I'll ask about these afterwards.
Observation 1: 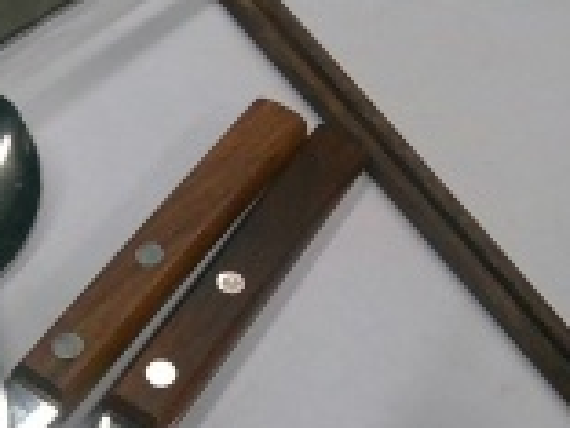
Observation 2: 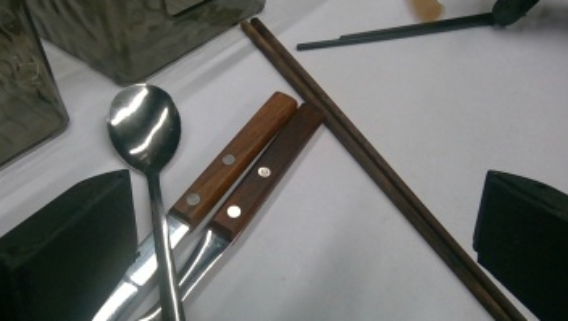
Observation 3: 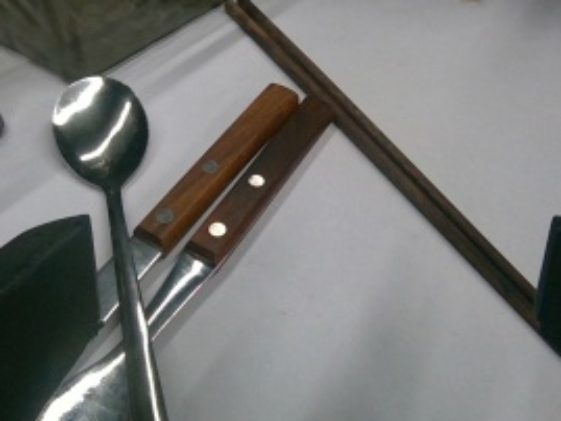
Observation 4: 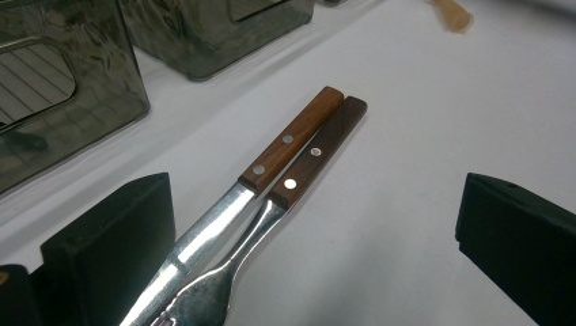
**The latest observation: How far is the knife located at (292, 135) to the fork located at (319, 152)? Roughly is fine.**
19 mm

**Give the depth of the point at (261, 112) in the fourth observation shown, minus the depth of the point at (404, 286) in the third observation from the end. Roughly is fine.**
42 mm

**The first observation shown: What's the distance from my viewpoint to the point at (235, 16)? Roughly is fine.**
251 mm

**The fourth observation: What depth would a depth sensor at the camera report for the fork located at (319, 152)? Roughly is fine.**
162 mm

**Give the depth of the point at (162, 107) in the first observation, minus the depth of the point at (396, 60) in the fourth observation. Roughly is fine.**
-38 mm

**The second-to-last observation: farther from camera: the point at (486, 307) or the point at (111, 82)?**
The point at (111, 82)

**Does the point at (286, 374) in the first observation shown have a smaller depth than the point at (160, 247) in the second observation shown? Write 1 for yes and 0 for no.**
0

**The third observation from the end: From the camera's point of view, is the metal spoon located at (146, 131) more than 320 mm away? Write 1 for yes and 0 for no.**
0

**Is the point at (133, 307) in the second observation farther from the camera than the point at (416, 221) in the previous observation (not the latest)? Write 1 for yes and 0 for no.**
0

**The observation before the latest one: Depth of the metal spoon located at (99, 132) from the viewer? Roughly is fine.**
173 mm

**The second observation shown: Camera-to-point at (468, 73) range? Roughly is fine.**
279 mm

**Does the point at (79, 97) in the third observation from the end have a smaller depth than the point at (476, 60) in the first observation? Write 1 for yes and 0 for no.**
1

